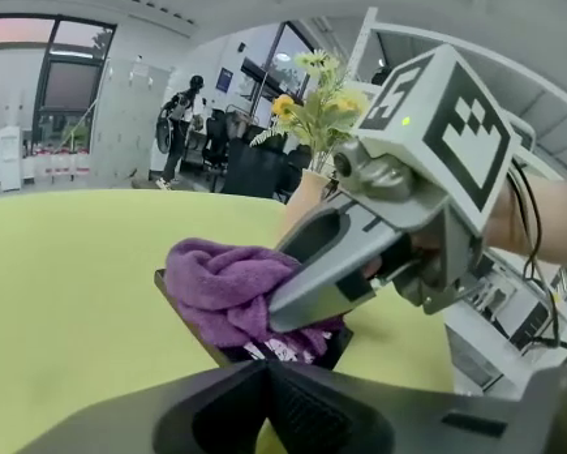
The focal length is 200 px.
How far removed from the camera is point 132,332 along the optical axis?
102 mm

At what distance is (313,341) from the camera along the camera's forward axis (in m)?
0.127

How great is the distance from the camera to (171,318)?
12.9cm

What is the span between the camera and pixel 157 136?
8.570ft

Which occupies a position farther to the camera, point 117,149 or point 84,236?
point 117,149

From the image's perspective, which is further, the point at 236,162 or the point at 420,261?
the point at 236,162

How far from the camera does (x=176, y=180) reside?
291.5 cm

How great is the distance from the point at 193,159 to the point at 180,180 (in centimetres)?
83.7

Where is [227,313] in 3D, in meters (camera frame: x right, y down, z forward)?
(-0.036, 0.055, 0.114)

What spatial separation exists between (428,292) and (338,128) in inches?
10.38

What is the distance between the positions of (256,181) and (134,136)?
2.277m

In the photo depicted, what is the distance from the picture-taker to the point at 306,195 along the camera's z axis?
1.038 ft

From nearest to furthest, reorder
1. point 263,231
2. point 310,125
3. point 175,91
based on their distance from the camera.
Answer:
point 310,125 → point 263,231 → point 175,91

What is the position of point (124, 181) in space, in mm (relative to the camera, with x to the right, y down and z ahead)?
(-2408, -805, 2513)

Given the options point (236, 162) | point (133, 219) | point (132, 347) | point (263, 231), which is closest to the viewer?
point (132, 347)

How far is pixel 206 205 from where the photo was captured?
412 mm

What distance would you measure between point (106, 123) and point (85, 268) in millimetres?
3264

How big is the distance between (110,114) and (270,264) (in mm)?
3386

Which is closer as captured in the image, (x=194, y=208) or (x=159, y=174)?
(x=194, y=208)

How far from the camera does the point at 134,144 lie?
2.447 m

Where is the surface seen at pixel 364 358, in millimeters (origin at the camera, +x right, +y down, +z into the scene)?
(89, 132, 173)

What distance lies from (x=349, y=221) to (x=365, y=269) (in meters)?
0.034

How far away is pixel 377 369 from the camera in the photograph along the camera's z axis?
164 millimetres
